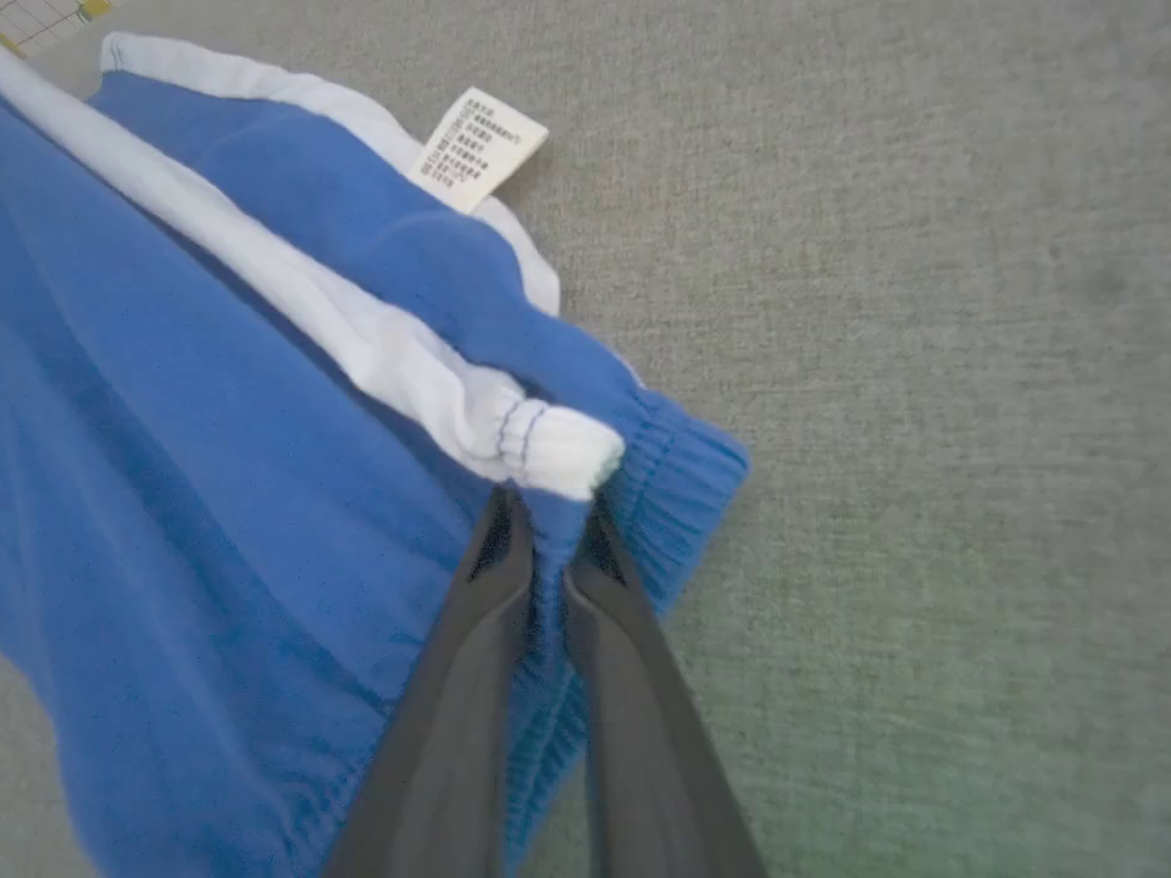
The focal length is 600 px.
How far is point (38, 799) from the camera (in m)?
0.157
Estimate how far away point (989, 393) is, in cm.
9.2
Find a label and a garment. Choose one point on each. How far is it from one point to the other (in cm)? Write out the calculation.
Label: pixel (476, 146), depth ≈ 13.5 cm
Garment: pixel (107, 427), depth ≈ 14.7 cm
Difference across the image ≈ 11.2 cm
Depth difference = 14.7 − 13.5 = 1.2 cm
Straight-line distance = √(difference across the image² + depth difference²) = √(11.2² + 1.2²) = 11.3 cm
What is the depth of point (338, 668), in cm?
11.6
